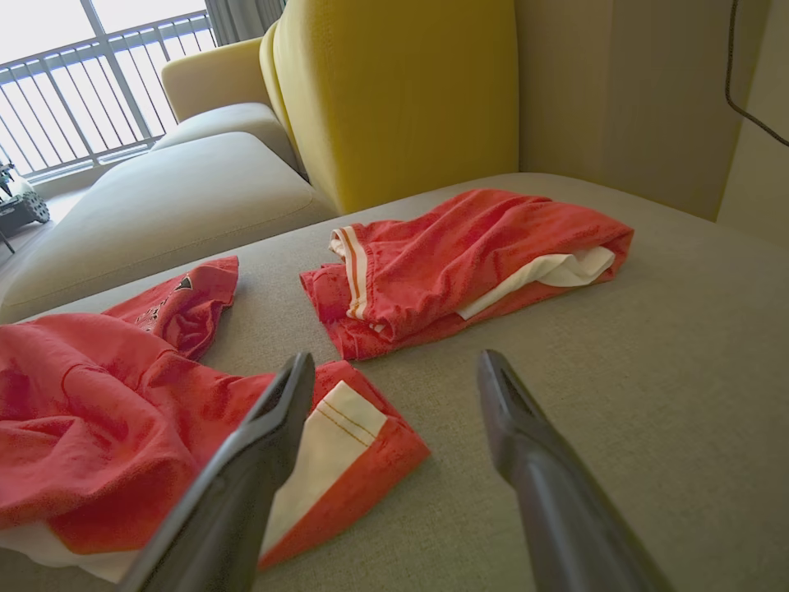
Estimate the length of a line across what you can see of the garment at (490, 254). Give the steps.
Physical span ~ 21.3 cm
Edge pixels: (313, 305), (613, 219)
Apparent span = sqrt((613 - 313)**2 + (305 - 219)**2) = 312 px
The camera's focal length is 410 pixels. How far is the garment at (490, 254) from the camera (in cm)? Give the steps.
Depth = focal length * physical span / apparent span = 410 * 21.3 / 312 = 28.0 cm
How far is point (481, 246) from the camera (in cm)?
26.2
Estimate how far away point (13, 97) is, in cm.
260.8
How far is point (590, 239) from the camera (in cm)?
27.3
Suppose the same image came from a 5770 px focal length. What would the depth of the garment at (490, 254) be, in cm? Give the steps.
Depth = focal length * physical span / apparent span = 5770 * 21.3 / 312 = 393.9 cm
